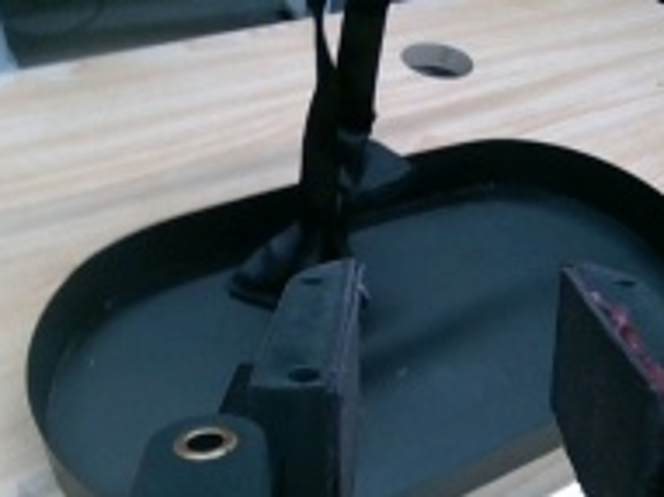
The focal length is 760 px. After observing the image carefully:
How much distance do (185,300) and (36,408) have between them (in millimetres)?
83

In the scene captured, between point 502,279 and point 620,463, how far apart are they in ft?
0.91

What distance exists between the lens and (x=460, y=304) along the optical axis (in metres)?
0.34

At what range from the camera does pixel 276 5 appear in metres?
2.00

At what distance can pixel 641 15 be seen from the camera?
23.81 inches

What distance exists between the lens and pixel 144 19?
187.2 cm

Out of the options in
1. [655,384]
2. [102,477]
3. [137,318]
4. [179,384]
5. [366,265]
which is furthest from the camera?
[366,265]

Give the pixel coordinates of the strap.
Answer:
(332,126)

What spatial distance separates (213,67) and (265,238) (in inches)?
6.88

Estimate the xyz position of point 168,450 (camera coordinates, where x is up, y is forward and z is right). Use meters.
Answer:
(-0.018, 0.069, -0.015)

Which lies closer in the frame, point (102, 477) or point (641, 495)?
point (641, 495)

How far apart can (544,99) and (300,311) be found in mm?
435

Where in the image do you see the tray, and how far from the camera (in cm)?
[172, 370], 29.8 cm

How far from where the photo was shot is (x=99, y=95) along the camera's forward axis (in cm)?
44.4

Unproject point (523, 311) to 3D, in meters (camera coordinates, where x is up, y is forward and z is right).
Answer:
(-0.028, 0.337, 0.087)

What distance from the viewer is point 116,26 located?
1838mm

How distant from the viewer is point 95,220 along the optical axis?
1.194 ft

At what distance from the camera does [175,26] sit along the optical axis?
1865 mm

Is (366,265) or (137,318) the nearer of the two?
(137,318)
